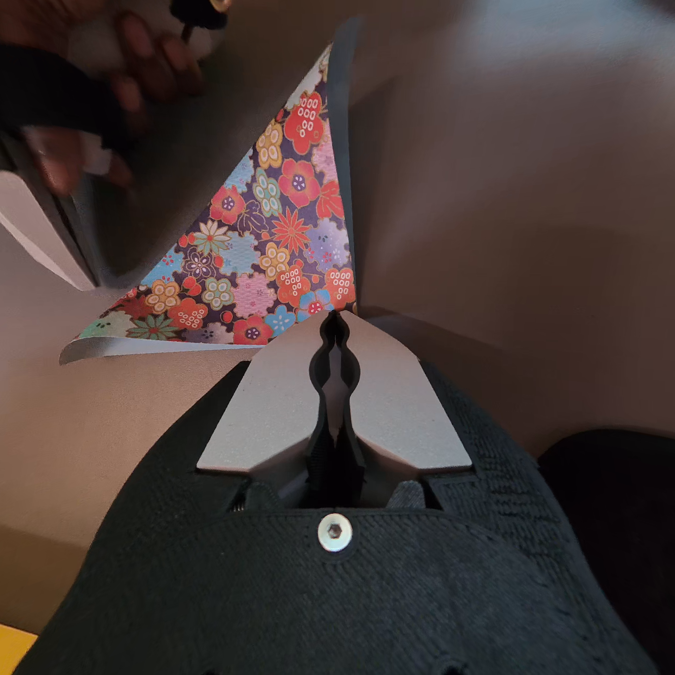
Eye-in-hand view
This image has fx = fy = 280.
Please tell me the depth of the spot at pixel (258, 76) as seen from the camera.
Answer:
157 millimetres
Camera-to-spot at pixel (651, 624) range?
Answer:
109 millimetres
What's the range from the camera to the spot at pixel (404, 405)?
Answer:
79 millimetres
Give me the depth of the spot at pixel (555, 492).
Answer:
123 millimetres
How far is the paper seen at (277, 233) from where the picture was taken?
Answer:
142 millimetres
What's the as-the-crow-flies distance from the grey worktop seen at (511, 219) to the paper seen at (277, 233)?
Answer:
118 millimetres
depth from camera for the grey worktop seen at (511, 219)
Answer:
144 millimetres
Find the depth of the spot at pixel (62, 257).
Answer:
126 millimetres
